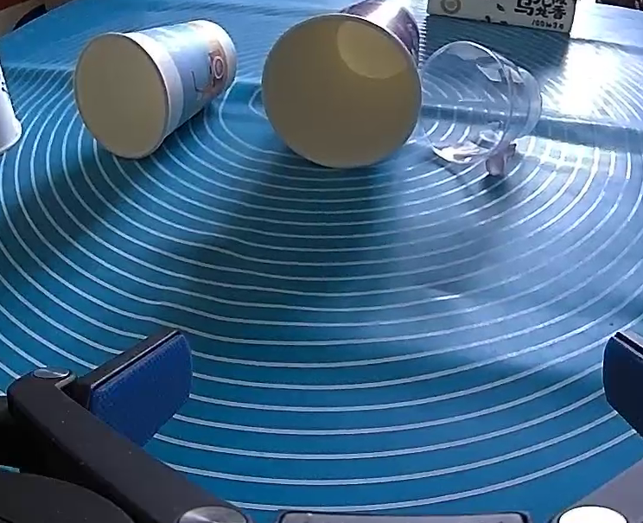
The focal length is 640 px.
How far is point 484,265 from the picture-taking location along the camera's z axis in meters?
0.278

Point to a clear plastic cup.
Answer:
(482, 108)

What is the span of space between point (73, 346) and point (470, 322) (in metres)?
0.155

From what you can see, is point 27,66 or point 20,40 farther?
point 20,40

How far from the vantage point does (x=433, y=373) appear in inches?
9.09

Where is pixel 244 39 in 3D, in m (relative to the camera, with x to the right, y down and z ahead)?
(-0.065, -0.177, 0.504)

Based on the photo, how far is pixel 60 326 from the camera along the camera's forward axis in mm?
249

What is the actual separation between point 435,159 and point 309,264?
0.364 ft

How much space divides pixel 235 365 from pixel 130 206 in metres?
0.121

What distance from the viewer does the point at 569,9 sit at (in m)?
0.507

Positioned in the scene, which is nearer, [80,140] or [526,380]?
[526,380]

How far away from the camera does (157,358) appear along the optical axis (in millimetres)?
124

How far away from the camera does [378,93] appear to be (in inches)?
12.45

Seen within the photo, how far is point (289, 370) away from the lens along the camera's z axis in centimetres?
23.3

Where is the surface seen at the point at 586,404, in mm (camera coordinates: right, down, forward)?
(92, 52, 215)

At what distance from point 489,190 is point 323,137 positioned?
0.090 metres

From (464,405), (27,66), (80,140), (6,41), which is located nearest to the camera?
(464,405)

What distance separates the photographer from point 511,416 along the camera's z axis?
0.701 ft
